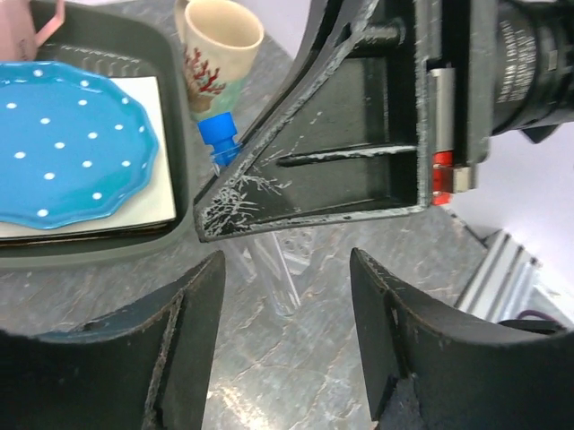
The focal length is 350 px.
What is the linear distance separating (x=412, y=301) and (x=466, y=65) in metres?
0.081

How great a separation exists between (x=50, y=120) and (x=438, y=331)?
0.428 m

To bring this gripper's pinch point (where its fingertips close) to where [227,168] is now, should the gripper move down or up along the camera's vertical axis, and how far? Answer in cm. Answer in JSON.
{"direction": "up", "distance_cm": 3.5}

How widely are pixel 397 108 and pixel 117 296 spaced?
0.338m

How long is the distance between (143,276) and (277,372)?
17.7cm

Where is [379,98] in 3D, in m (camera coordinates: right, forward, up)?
(0.032, 0.129, 0.043)

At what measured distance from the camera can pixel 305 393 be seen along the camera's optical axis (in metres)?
0.373

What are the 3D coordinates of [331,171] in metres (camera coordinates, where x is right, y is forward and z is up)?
(0.014, 0.129, 0.016)

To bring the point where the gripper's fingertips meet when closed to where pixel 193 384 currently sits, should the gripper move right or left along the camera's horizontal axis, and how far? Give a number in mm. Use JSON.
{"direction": "left", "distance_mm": 27}

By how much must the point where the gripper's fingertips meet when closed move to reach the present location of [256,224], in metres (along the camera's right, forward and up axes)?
(-0.011, -0.025, 0.016)

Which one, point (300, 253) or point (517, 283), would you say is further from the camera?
point (517, 283)

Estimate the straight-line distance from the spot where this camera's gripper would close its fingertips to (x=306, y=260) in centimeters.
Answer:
27.6

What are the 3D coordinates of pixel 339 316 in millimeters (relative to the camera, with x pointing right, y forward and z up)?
(58, 431, -123)

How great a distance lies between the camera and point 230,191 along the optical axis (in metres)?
0.119

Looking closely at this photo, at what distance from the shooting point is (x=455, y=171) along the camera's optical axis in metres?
0.123

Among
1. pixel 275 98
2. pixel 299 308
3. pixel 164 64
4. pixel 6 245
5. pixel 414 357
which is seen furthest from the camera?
pixel 164 64

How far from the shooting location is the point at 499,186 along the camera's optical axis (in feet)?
1.905

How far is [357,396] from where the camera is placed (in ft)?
1.282

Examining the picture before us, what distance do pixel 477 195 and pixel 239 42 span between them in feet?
1.524

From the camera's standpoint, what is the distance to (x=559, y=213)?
0.548 m

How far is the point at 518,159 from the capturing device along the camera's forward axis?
0.536 metres

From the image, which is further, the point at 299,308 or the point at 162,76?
the point at 162,76

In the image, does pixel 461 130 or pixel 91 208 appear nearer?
pixel 461 130

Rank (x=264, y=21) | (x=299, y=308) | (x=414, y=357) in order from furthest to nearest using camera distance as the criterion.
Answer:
1. (x=264, y=21)
2. (x=299, y=308)
3. (x=414, y=357)

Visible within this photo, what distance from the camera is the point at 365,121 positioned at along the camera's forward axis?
0.424 ft

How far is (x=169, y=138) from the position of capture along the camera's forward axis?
0.440 metres

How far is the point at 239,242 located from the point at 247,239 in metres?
0.012
